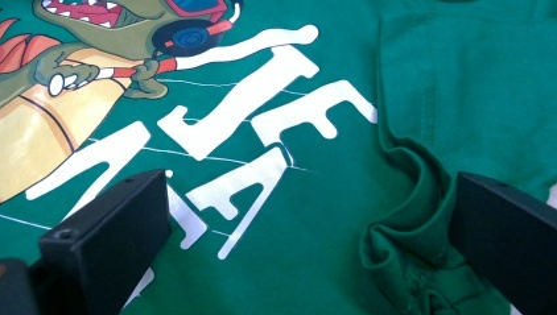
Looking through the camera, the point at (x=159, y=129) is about 11 cm away.
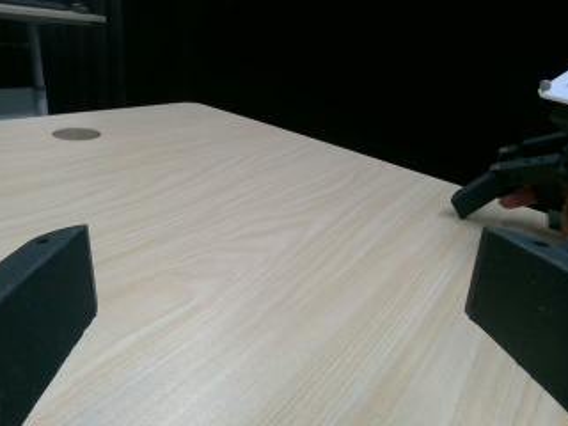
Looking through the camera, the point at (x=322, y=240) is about 28 cm away.
